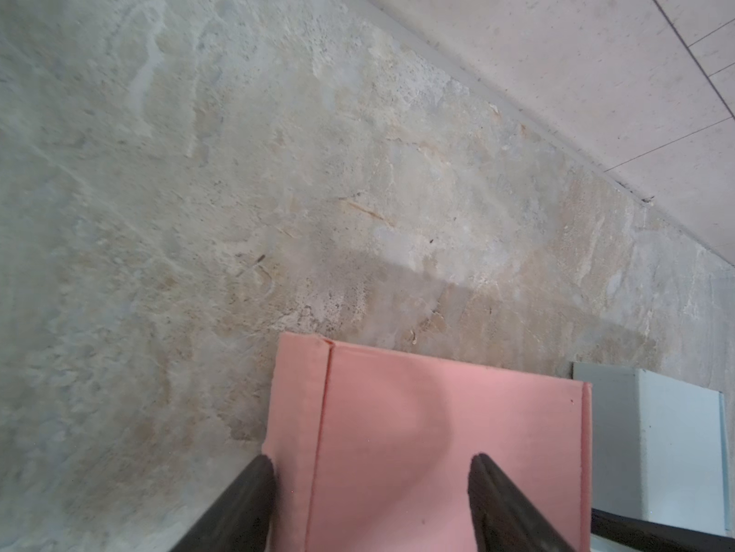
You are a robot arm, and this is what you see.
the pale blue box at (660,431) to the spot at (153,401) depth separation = 9 cm
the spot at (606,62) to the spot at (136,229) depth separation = 11 cm
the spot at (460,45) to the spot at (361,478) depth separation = 12 cm
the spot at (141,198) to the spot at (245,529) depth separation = 4 cm
